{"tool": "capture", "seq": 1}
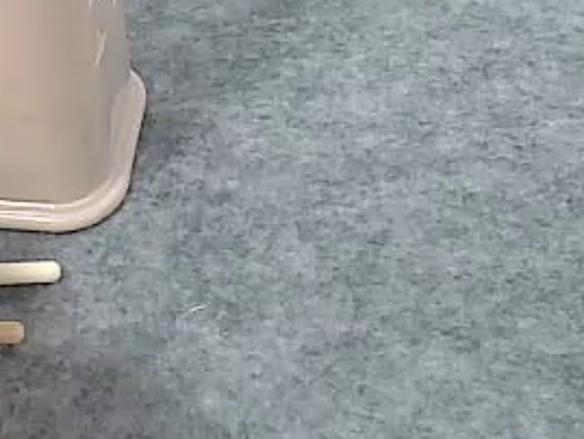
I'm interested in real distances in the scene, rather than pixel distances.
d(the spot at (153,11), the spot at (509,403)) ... 18.8 cm.
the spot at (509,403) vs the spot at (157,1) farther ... The spot at (157,1).
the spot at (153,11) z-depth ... 34.4 cm.
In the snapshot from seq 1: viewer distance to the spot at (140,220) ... 27.3 cm.
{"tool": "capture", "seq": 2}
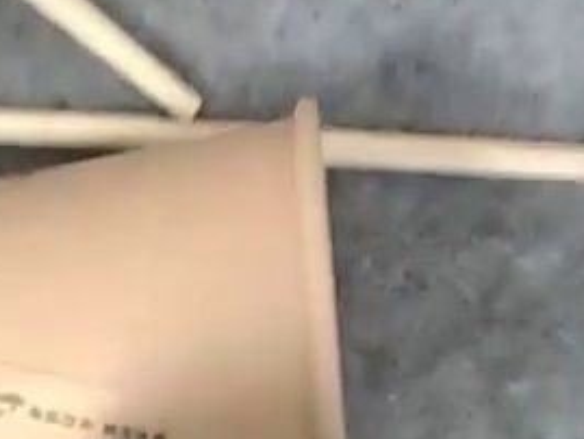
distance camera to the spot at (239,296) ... 10.9 cm.
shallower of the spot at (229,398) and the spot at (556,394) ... The spot at (229,398).
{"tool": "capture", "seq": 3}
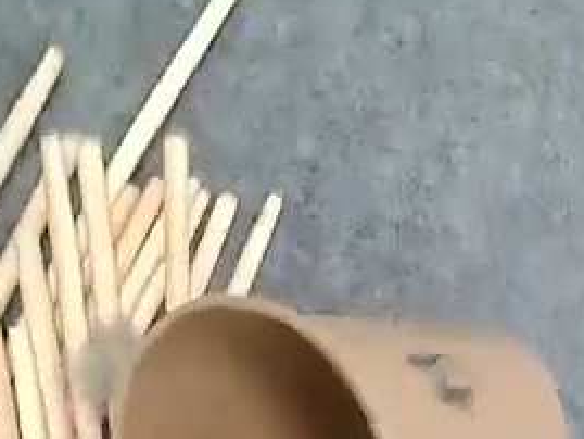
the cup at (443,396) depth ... 19.3 cm.
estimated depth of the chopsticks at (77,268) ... 20.8 cm.
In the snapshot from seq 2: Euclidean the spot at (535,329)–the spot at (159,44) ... 8.6 cm.
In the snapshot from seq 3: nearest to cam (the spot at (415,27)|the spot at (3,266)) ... The spot at (3,266).
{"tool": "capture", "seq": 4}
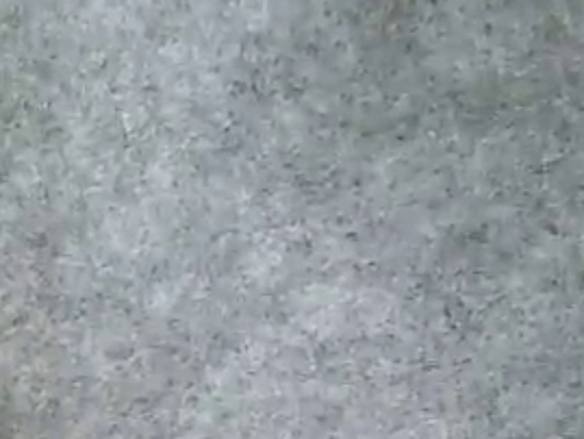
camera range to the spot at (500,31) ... 20.4 cm.
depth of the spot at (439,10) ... 20.6 cm.
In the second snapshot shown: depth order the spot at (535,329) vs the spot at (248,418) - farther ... The spot at (535,329).
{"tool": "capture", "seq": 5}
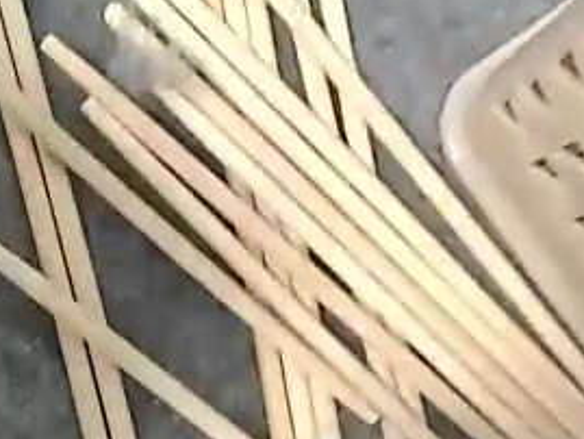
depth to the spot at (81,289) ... 23.3 cm.
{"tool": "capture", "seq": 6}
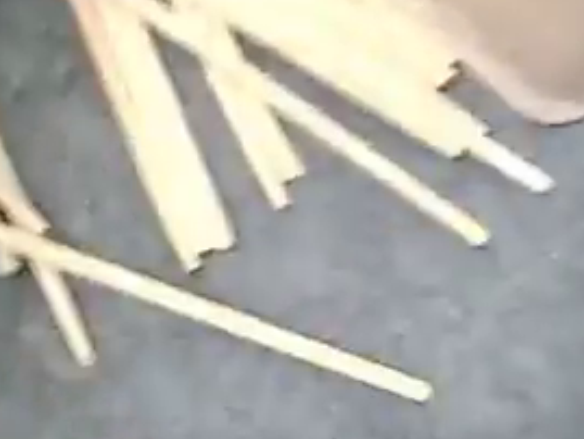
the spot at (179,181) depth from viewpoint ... 25.8 cm.
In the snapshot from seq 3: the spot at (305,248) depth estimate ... 26.0 cm.
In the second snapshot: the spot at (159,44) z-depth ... 16.5 cm.
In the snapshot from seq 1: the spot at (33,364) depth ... 23.7 cm.
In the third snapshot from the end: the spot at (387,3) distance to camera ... 20.7 cm.
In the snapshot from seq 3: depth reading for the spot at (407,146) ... 28.6 cm.
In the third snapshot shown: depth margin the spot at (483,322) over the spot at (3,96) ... 8.0 cm.
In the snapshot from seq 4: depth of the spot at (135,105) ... 21.2 cm.
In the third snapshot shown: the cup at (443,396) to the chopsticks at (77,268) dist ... 8.2 cm.
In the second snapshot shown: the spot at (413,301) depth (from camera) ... 18.2 cm.
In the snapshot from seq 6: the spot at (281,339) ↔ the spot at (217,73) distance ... 7.6 cm.
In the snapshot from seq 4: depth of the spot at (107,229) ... 21.0 cm.
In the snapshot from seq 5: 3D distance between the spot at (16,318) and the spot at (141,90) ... 6.3 cm.
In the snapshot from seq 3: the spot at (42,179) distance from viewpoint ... 21.5 cm.
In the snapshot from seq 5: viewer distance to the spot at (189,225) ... 24.1 cm.
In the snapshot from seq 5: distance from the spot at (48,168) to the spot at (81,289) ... 3.1 cm.
